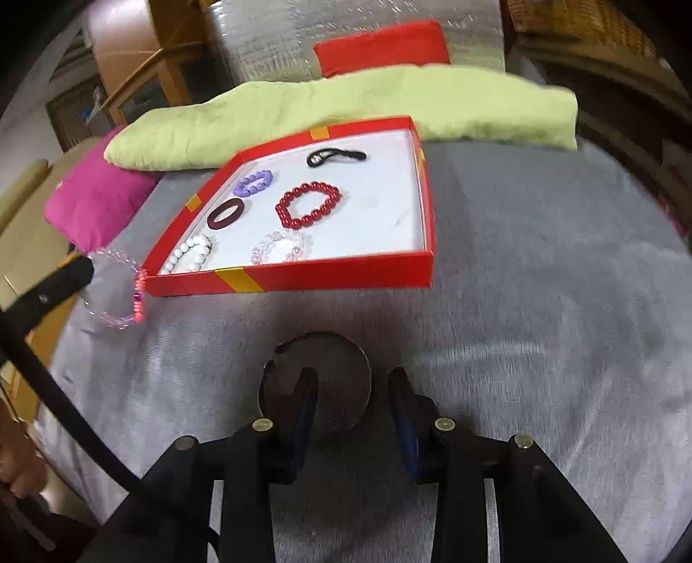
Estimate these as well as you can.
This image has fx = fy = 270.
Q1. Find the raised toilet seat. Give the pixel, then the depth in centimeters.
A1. I don't see the raised toilet seat anywhere in the frame.

Q2. What depth would a depth sensor at the camera report for the point at column 199, row 296? Measure in centimeters. A rough figure will do.
A2. about 20 cm

Q3. depth from camera for the point at column 225, row 195
Measure in centimeters. A rough figure will do.
A3. about 29 cm

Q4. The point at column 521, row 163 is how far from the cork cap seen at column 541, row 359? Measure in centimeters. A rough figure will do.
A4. I can't see the cork cap here.

Q5. Where in the image do you see the red tray, and how far from the camera (in centimeters)?
A5. column 329, row 276, 16 cm

